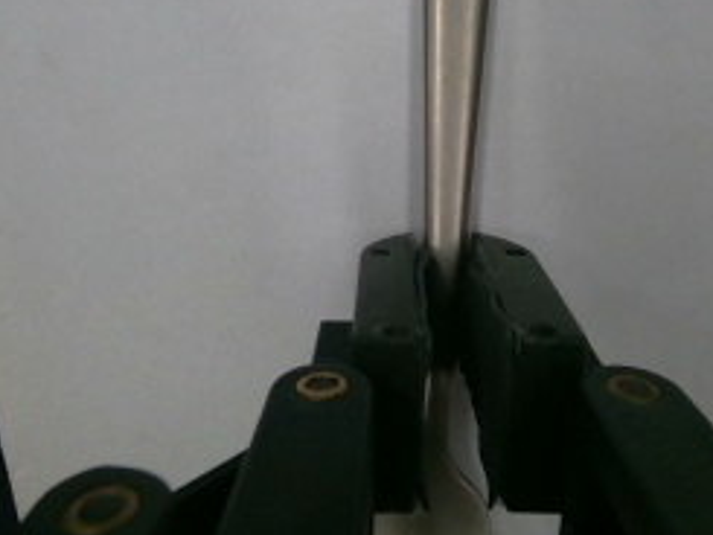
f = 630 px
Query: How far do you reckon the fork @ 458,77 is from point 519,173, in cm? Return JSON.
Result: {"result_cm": 2.2}
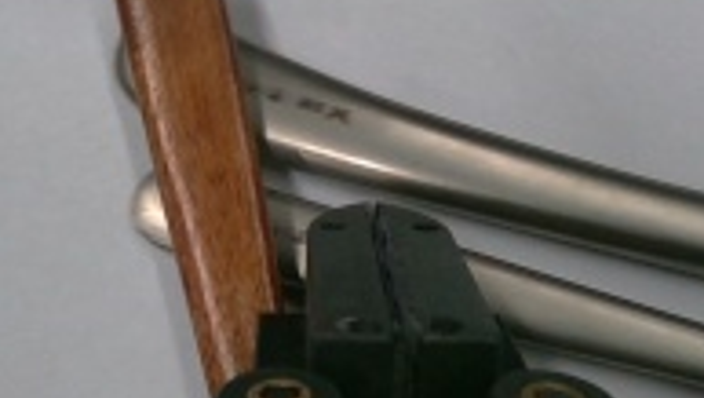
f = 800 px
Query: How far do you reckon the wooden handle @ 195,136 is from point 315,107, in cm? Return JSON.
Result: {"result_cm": 2.9}
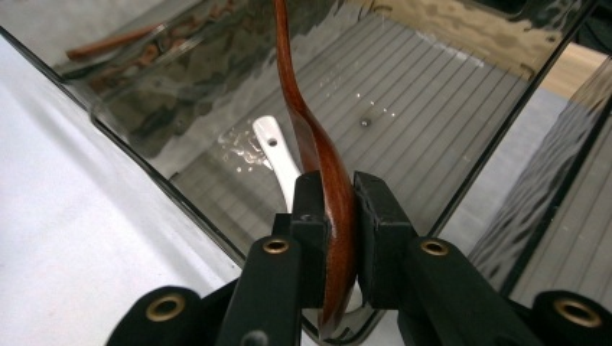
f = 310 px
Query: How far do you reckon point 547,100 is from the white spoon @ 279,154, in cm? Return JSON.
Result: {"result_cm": 20.0}
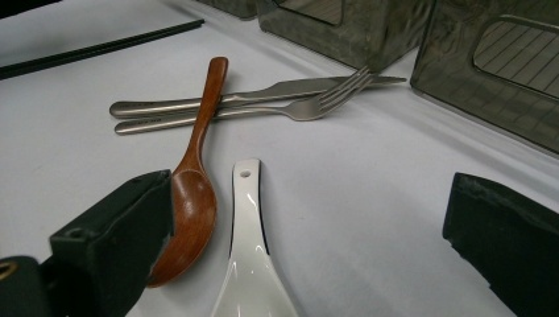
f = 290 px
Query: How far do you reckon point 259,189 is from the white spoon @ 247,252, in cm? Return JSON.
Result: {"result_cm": 3.7}
